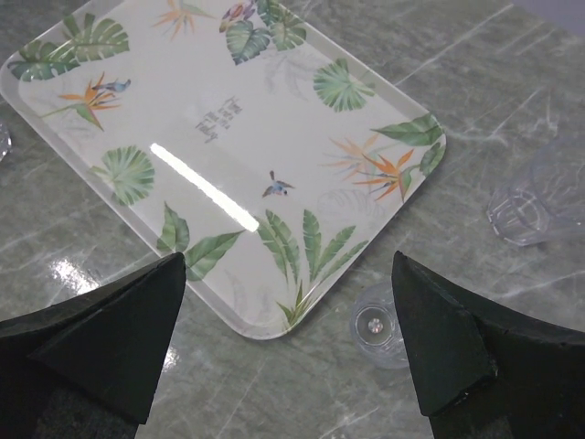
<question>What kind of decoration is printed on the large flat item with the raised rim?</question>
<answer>It is printed with tropical leaves, orange flowers and small birds.</answer>
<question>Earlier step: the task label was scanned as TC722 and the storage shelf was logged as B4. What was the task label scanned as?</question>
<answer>TC722</answer>
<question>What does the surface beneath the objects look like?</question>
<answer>Grey marble with pale veins</answer>
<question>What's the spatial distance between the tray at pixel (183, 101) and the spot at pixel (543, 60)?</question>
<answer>17.4 inches</answer>
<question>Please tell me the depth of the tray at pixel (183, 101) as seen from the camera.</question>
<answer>16.0 inches</answer>
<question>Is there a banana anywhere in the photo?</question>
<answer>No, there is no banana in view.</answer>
